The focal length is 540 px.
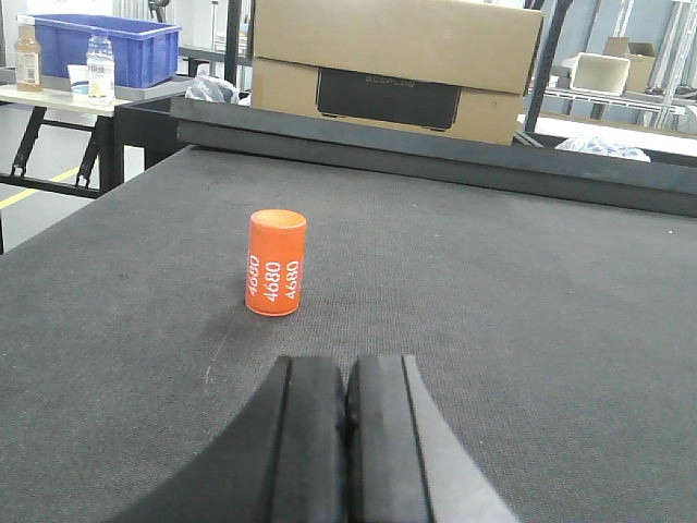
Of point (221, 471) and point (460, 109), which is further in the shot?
point (460, 109)

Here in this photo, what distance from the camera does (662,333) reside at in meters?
0.509

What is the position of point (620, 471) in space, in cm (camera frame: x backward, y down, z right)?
(-32.8, 14.1, 16.9)

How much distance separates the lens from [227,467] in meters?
0.076

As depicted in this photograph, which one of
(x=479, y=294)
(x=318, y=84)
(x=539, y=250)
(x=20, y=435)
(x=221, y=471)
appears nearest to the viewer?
(x=221, y=471)

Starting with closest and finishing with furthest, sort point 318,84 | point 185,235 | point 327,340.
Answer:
point 327,340 < point 185,235 < point 318,84

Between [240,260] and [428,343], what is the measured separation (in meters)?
0.208

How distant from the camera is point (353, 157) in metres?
0.931

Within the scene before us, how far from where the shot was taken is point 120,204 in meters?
0.657

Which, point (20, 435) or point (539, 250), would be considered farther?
point (539, 250)

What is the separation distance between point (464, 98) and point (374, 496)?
911 mm

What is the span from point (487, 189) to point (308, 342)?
606 mm

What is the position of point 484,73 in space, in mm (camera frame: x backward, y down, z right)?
(-902, -272, 241)

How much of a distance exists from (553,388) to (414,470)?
14.31 inches

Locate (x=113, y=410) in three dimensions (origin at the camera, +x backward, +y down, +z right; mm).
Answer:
(-324, 103, -134)

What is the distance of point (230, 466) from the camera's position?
76 mm

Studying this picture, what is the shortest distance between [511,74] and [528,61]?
0.119 feet

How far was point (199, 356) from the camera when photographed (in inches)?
15.01

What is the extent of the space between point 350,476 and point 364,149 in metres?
0.866

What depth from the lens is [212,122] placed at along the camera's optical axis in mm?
923

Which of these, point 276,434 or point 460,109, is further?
point 460,109

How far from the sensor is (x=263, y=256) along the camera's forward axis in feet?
1.383

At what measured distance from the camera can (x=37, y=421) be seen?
31.0 cm
